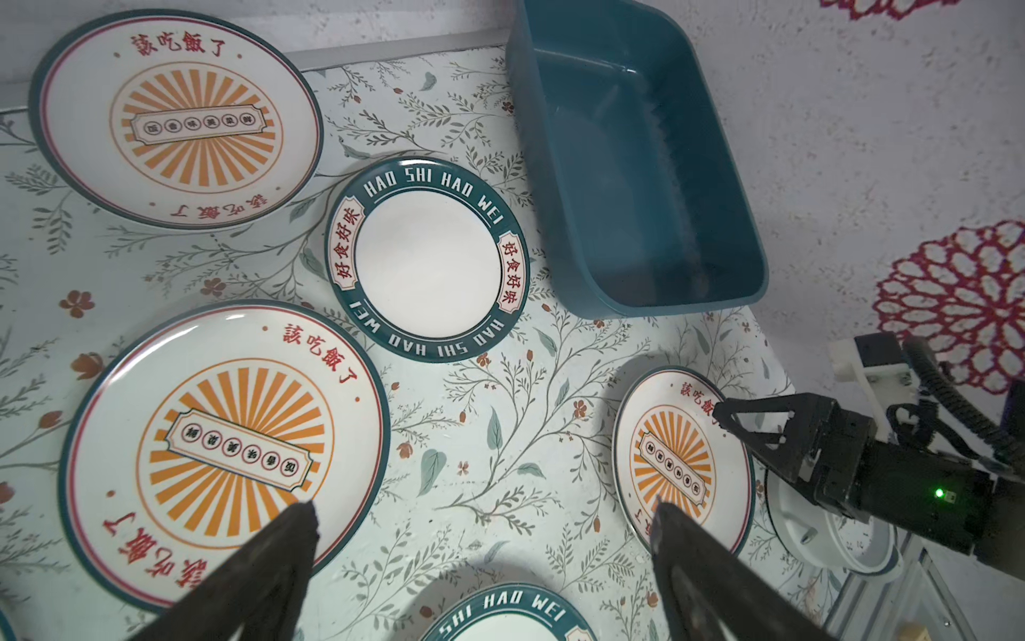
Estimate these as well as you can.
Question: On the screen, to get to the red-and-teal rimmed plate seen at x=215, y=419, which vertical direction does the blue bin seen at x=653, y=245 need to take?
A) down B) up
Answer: A

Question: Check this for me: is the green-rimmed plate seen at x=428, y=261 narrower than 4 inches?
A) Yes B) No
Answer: B

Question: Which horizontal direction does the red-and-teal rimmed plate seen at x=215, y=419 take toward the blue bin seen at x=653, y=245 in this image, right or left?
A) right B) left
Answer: A

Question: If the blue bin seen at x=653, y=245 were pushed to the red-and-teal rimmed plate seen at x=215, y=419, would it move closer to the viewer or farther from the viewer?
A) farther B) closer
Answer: B

